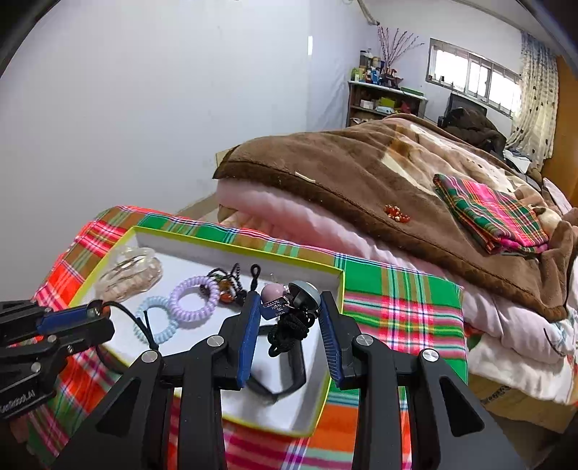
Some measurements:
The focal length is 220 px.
Comparing how far pixel (421, 260) and pixel (379, 184) are from the camera, the nearer is pixel (421, 260).
The distance of pixel (149, 277) from pixel (390, 89) is about 85.8 in.
Pixel (379, 184) lies at a distance from pixel (297, 347) of about 14.7 in.
Between pixel (390, 89) and pixel (149, 277), the one lying at greater depth is pixel (390, 89).
From where the picture was taken, pixel (227, 162) is about 17.5 in away.
The camera sees pixel (297, 347) at a depth of 6.4 in.
Relative to the camera, pixel (375, 353) sits at a depth of 2.7 in.
Taking depth into account, pixel (227, 162) and pixel (421, 260) are 16.4 in apart.
